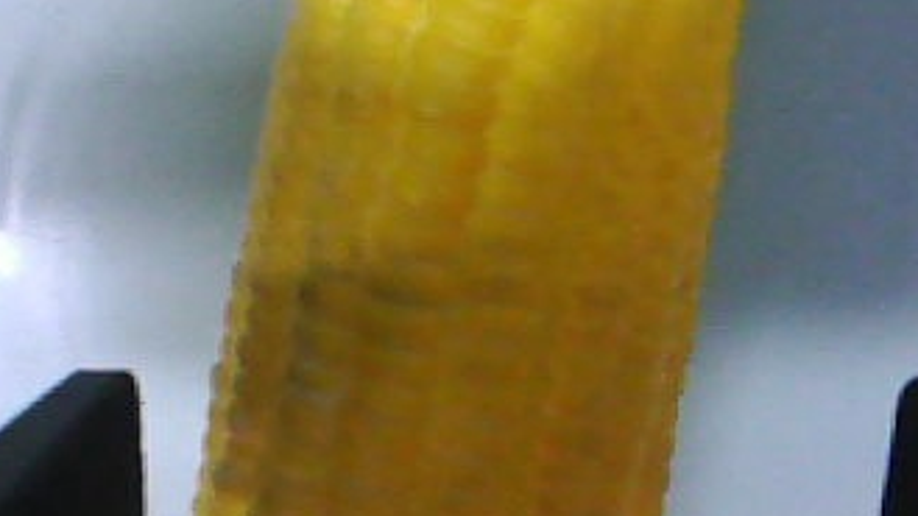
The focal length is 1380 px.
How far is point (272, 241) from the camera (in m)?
0.12
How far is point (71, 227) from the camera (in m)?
0.16
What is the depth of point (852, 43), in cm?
17.4
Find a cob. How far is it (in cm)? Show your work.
Pixel: (450, 377)
Edge pixels: (264, 143), (708, 225)
Size in the image = √((708 - 264)² + (225 - 143)²) = 452 px
Physical size ≈ 4.3 cm
Depth = focal length · physical size / size in the image = 1380 · 4.3 / 452 = 13.1 cm
